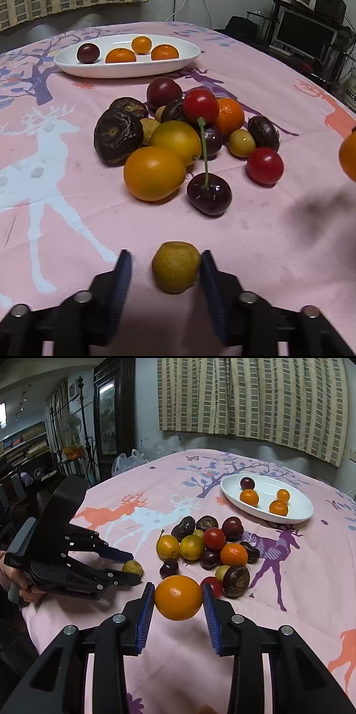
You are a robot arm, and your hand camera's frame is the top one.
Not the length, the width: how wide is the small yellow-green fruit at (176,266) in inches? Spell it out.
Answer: one inch
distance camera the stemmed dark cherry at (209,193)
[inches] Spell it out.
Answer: five inches
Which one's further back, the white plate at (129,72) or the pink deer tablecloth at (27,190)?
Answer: the white plate
